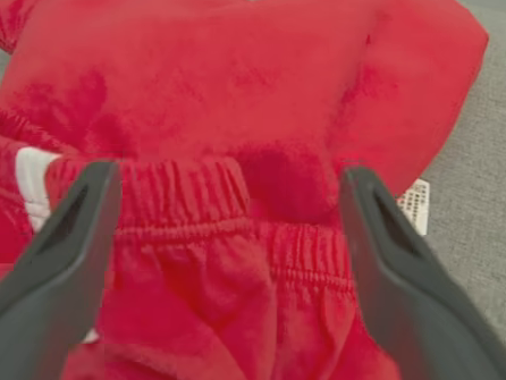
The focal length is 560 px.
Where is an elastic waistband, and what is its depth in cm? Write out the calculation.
Location: (185, 195)
Edge pixels: (146, 239), (163, 160)
Size in the image = sqrt((163 - 146)^2 + (239 - 160)^2) = 81 px
Physical size ≈ 1.6 cm
Depth = focal length * physical size / size in the image = 560 * 1.6 / 81 = 11.1 cm
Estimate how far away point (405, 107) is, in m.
0.206
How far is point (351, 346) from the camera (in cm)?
14.3
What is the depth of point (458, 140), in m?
0.242
